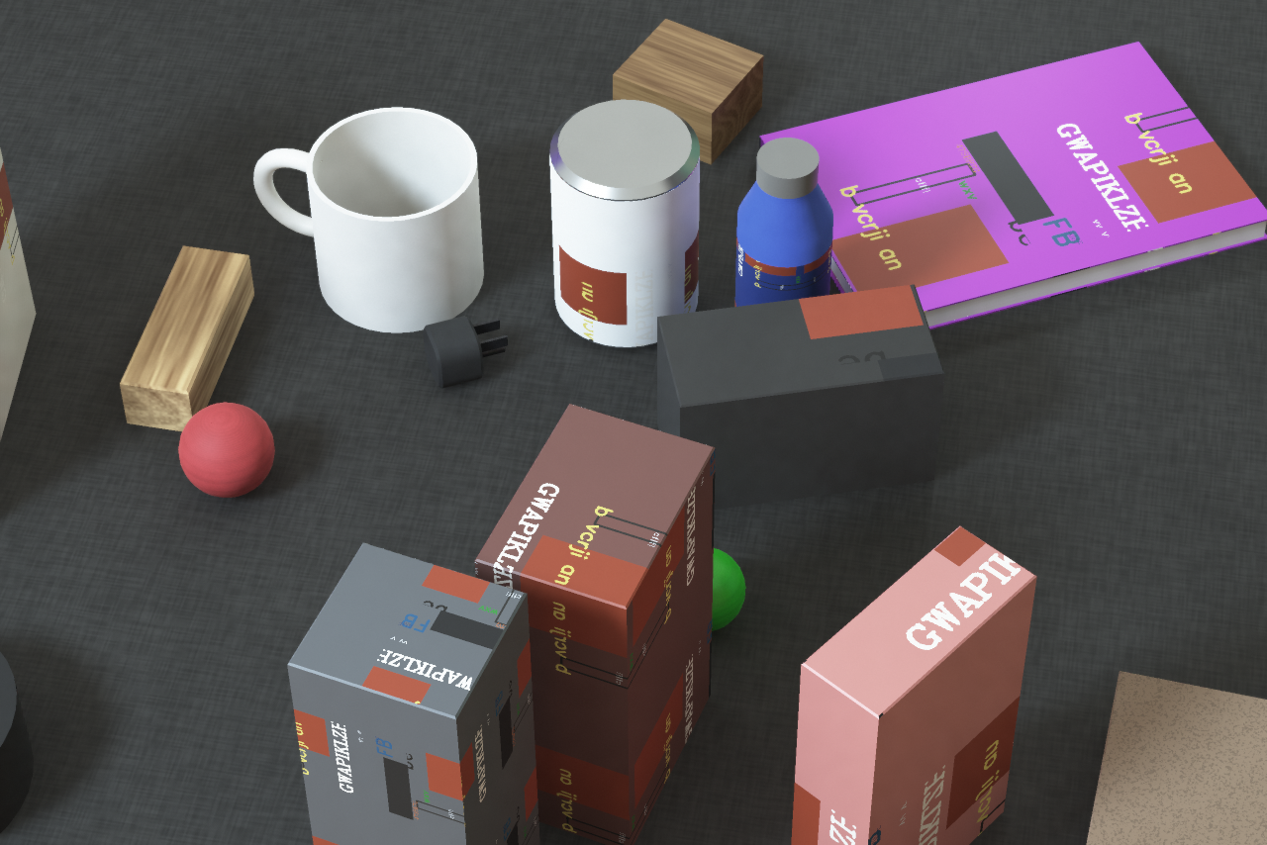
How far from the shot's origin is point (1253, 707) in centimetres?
129.8

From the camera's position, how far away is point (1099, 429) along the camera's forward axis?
1471 mm

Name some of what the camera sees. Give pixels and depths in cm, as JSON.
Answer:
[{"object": "bottle", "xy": [784, 228], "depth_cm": 143.3}, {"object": "box", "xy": [916, 705], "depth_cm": 116.7}]

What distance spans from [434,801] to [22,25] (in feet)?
2.36

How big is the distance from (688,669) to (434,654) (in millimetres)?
208

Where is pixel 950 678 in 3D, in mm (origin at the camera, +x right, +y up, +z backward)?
(127, -102, -1180)

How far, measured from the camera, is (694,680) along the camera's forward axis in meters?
1.32

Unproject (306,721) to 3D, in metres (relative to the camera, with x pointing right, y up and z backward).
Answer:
(-0.126, -0.116, -1.141)

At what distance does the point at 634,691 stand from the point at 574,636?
41 millimetres

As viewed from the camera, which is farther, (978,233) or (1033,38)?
(1033,38)

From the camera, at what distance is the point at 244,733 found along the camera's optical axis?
4.411ft

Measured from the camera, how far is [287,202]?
1590mm

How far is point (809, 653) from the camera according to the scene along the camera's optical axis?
137.4 cm

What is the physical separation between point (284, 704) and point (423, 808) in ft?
0.72

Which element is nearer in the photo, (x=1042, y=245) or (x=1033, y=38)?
(x=1042, y=245)

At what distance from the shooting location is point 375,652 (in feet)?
3.68

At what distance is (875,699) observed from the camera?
1151mm

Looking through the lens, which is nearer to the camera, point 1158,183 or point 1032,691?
point 1032,691
